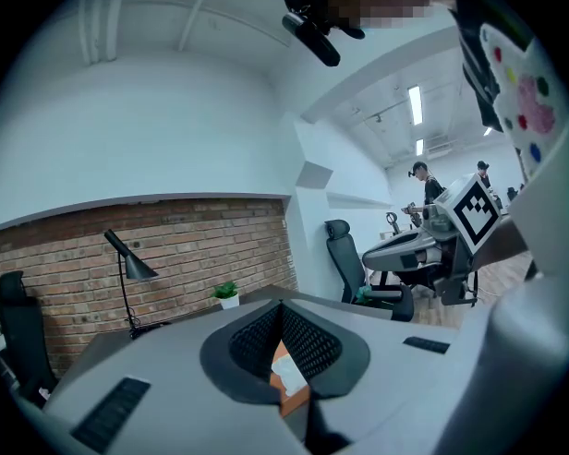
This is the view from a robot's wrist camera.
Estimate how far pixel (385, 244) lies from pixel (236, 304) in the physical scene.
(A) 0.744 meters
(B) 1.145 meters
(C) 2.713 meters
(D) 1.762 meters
A
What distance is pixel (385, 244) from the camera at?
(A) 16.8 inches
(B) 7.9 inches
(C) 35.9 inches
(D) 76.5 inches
B
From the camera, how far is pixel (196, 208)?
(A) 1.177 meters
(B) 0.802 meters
B
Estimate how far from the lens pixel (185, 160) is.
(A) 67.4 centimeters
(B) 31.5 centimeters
A
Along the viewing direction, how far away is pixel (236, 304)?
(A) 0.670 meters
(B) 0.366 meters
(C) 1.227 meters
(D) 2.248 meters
A
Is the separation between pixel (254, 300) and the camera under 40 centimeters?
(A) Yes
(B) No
B
